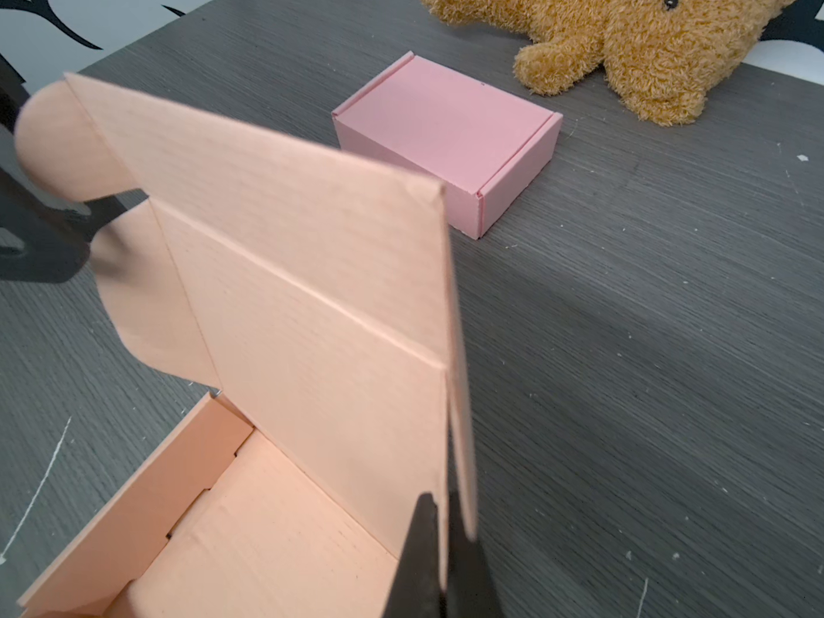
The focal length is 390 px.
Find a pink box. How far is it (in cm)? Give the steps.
Position in the image: (426, 118)
Opposite edges: (375, 78), (528, 184)
Size in the image = √((528 - 375)² + (184 - 78)²) = 186 px
Actual size ≈ 16.0 cm
Distance from the camera = focal length × actual size / size in the image = 390 × 16.0 / 186 = 33.5 cm
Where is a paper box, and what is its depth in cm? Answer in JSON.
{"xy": [273, 277], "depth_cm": 10.1}
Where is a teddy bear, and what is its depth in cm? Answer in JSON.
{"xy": [660, 6], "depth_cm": 30.6}
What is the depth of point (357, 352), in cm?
9.6
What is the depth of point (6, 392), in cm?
26.1
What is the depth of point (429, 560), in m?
0.072
